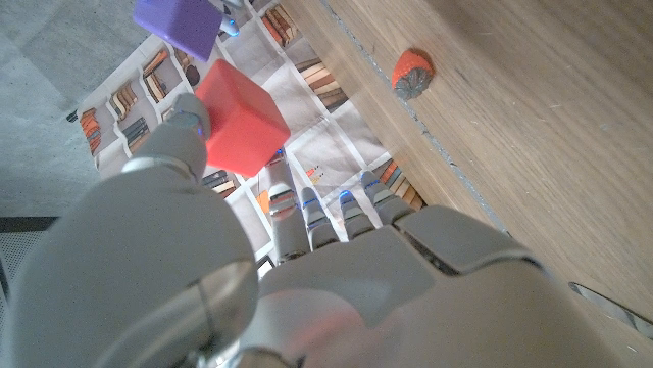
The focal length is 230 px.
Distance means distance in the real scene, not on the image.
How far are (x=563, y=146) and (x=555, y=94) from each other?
0.130 feet

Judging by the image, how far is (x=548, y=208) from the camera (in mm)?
213

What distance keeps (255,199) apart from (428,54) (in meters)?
0.54

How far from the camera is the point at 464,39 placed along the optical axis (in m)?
0.19

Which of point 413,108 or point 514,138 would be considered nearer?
point 514,138

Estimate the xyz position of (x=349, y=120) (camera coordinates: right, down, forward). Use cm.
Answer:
(7.8, -17.7, 63.6)

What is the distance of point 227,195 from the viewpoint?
0.68 meters

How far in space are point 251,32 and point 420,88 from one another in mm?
694

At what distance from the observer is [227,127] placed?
0.12 metres

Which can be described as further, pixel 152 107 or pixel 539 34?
pixel 152 107

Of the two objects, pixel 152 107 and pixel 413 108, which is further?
pixel 152 107

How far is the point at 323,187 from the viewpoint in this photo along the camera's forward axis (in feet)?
2.04

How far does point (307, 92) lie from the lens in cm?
67.2

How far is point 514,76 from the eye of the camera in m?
0.17

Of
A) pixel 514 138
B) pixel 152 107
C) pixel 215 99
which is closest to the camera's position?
pixel 215 99

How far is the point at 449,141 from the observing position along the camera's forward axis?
0.30 meters

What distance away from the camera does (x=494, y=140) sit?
22.5 centimetres

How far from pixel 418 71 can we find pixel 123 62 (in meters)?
1.08

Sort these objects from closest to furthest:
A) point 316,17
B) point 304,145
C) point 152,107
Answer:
point 316,17 < point 304,145 < point 152,107

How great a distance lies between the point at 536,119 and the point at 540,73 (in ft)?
0.12

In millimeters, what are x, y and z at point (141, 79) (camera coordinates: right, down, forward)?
(-643, -361, 816)

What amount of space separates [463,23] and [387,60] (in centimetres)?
15.2

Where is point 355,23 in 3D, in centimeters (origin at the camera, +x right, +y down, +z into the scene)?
(5.1, -22.7, 33.9)
